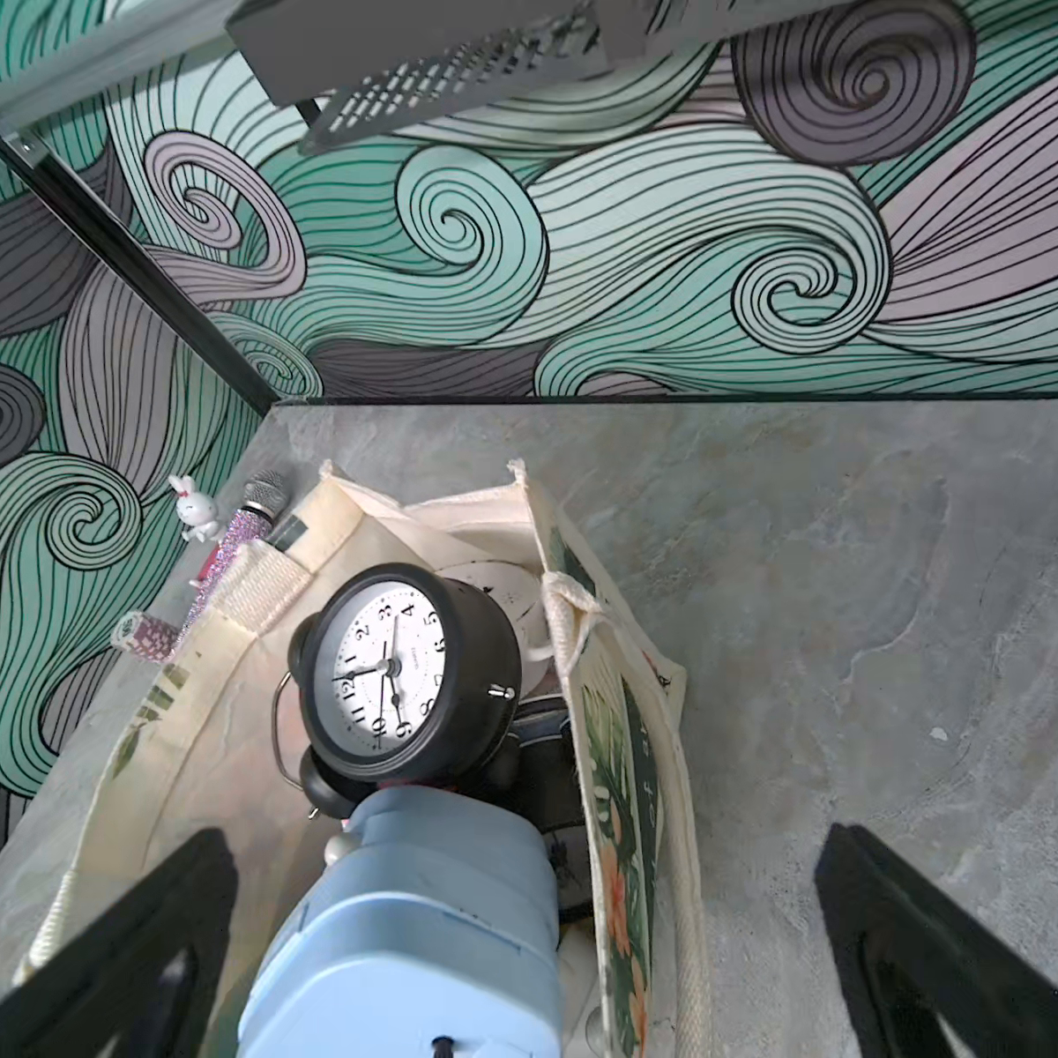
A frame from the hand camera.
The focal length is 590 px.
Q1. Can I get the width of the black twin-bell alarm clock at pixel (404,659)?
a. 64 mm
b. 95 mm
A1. b

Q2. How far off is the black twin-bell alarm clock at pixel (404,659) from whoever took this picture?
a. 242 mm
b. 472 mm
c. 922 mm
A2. a

